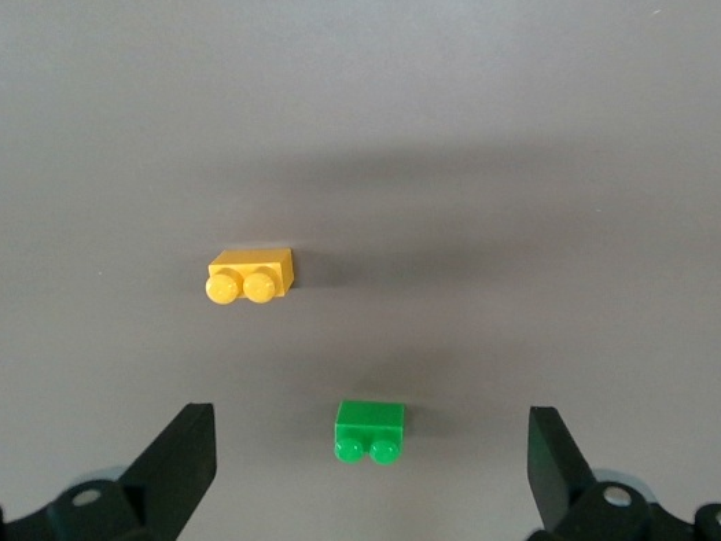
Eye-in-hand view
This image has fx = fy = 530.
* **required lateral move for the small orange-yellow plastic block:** left
